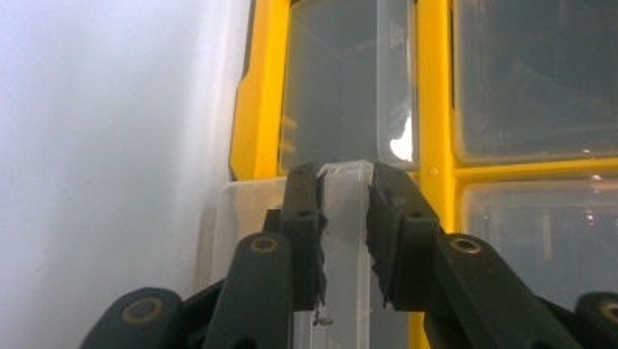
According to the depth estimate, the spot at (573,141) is 111 millimeters from the camera.
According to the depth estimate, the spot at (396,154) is 138 millimeters from the camera.
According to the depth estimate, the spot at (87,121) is 139 millimeters from the camera.
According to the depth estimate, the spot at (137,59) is 156 millimeters from the camera.
